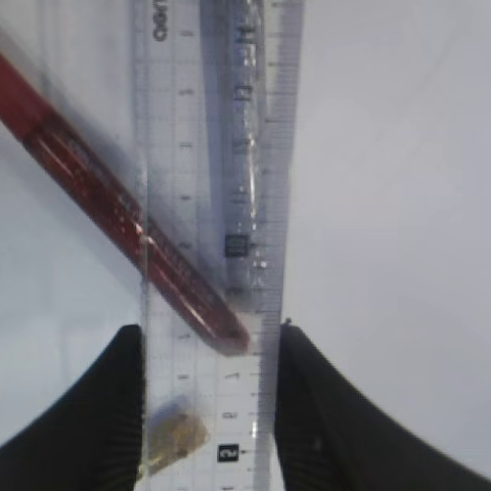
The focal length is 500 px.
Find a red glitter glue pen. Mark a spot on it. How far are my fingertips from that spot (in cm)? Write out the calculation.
Where the fingertips would meet: at (210, 361), depth ≈ 12.0 cm
Red glitter glue pen: at (29, 117), depth ≈ 14.2 cm
Forward = object depth - fingertip depth = 14.2 - 12.0 = 2.2 cm
Right of the fingertips ≈ -5.0 cm
Down from the fingertips ≈ -6.3 cm
Straight-line distance = sqrt(forward^2 + right^2 + down^2) = sqrt(2.2^2 + (-5.0)^2 + (-6.3)^2) = 8.3 cm
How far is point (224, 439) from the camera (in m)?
0.12
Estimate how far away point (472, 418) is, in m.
0.20
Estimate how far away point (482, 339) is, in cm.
19.3
